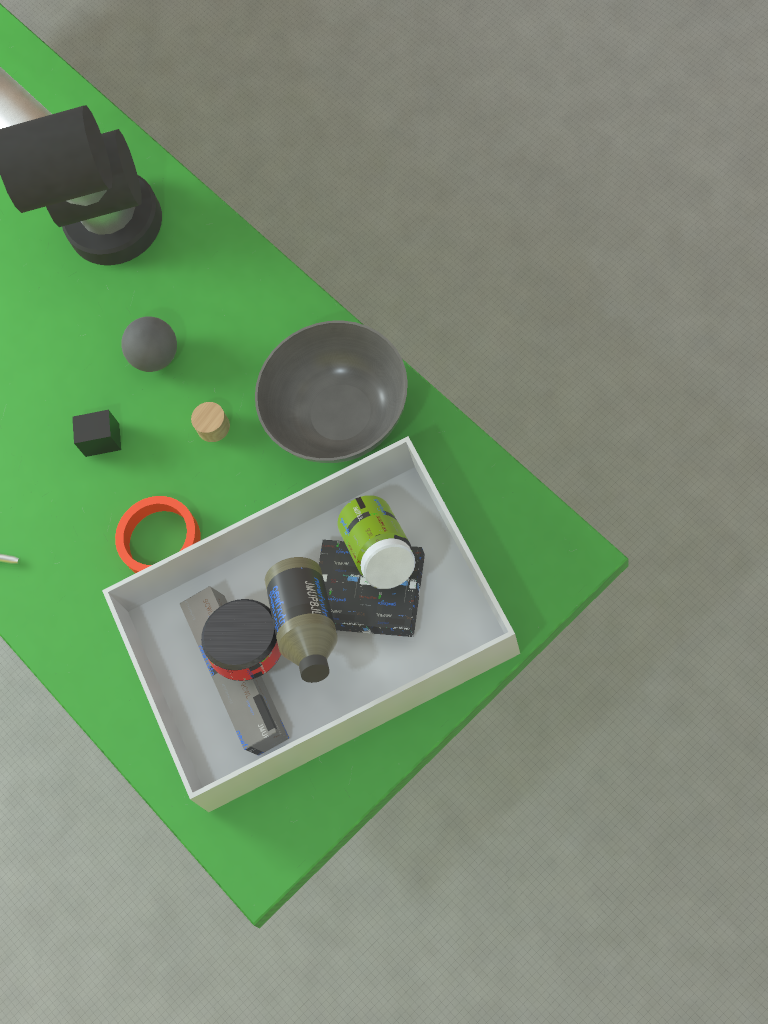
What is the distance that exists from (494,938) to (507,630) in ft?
2.581

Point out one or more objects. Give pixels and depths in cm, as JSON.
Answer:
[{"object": "box", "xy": [366, 599], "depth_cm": 168.9}]

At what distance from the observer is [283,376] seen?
5.913ft

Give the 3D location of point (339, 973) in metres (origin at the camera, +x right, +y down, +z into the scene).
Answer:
(-0.065, 0.675, 2.234)

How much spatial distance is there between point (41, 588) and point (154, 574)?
0.168m

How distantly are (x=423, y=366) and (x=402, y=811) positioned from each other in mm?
748

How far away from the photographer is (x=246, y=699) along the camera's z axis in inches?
64.86

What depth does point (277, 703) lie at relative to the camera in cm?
168.9

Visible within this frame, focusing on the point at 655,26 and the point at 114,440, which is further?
the point at 655,26

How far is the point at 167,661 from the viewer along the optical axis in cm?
172.7

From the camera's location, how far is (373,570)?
162.1 centimetres

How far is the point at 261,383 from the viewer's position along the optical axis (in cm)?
177.2

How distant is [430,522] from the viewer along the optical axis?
1.739 metres

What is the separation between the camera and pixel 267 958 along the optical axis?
2.258 meters

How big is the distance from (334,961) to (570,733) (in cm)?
48.5

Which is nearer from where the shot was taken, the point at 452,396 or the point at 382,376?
the point at 382,376

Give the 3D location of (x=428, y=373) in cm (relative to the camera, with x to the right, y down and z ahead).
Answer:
(7.5, -23.3, 256.9)

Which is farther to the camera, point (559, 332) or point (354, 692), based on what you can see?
point (559, 332)
